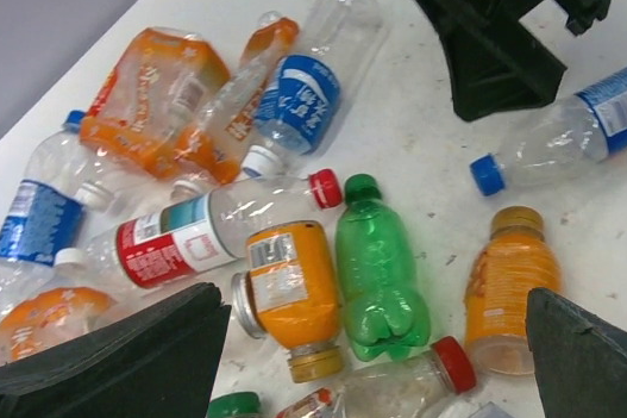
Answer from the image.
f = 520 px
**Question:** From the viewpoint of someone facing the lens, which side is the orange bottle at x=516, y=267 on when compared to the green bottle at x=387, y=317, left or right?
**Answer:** Left.

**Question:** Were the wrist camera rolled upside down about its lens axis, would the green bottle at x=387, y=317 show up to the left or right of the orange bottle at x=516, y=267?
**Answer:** Right.

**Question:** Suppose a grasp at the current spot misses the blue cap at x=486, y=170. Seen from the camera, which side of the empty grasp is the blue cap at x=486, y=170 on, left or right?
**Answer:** Right.

